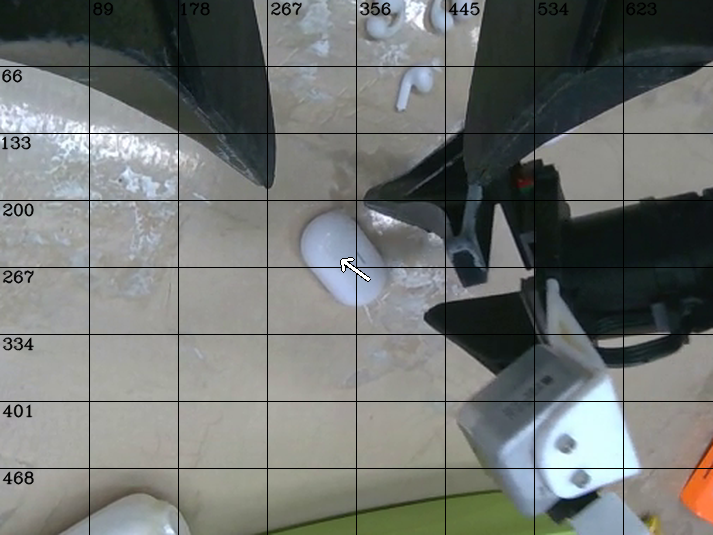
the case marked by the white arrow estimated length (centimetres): 6.7
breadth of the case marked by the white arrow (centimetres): 4.0
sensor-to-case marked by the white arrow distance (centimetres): 33.9
